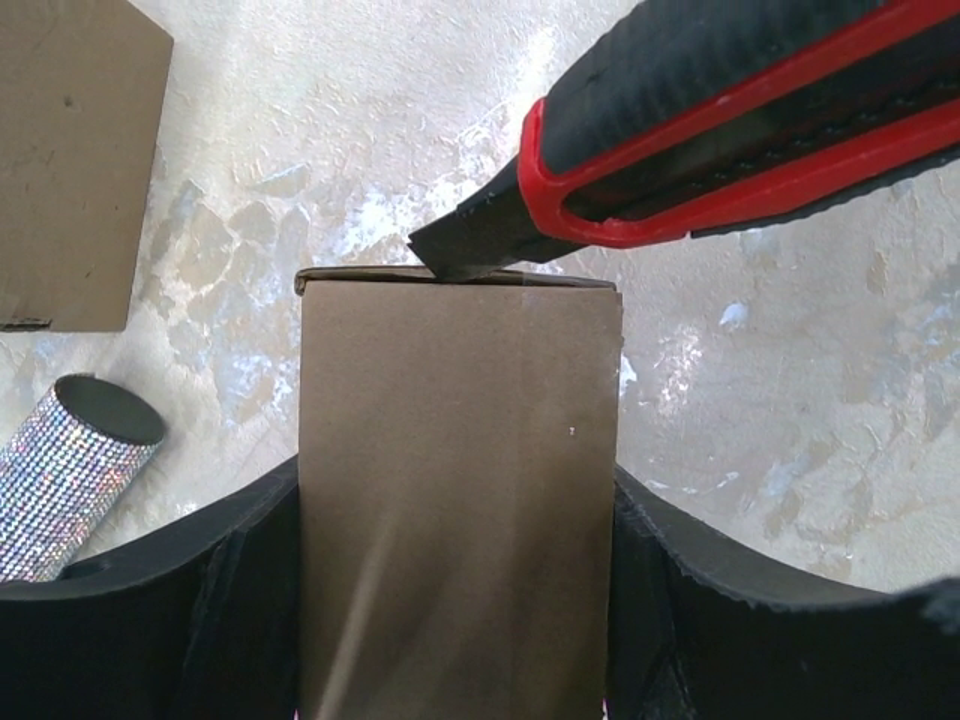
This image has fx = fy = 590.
Where is the knife at [720, 137] left-right relative to the gripper fingers, and how far? (Unit: cm)
Answer:
3.3 to the right
